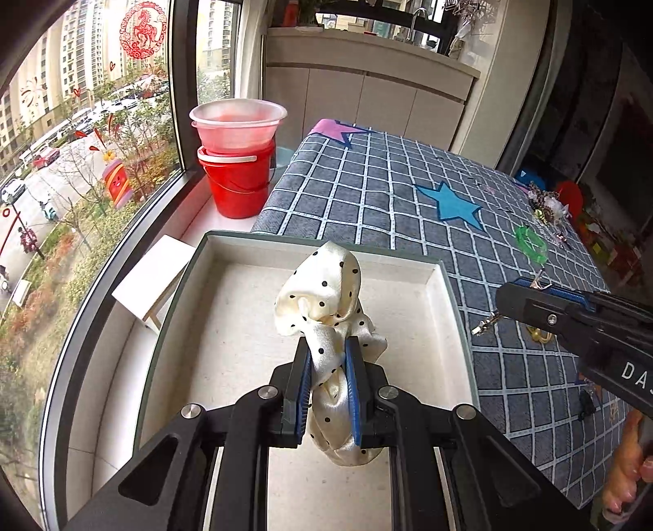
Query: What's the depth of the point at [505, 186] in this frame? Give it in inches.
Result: 18.8 in
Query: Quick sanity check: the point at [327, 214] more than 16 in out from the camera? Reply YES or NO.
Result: NO
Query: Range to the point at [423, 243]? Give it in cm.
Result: 27.7 cm
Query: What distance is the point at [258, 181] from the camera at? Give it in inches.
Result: 37.9 in
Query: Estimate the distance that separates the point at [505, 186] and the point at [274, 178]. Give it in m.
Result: 0.956 m
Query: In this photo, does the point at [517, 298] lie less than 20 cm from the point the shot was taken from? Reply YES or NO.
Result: YES
